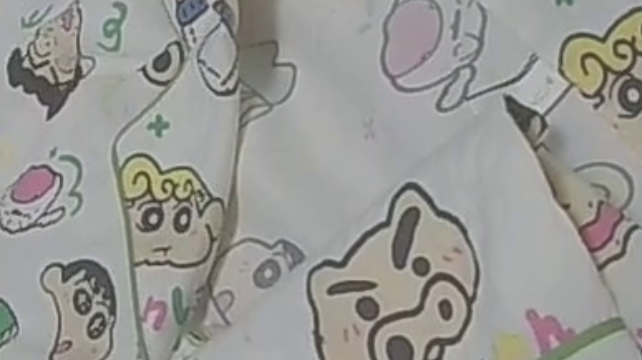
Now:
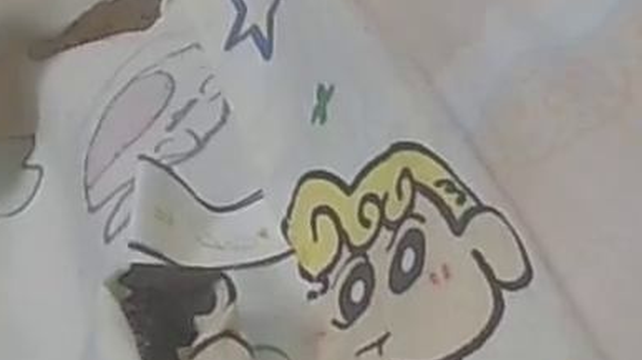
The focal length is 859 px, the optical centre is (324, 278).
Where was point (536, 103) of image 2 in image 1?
out of view
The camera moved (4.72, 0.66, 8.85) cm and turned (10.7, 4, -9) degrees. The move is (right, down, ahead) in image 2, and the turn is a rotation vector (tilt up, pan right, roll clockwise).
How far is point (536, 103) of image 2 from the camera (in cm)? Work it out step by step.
In image 1: out of view, so can't triangulate
Depth by eye ~ 13.8 cm
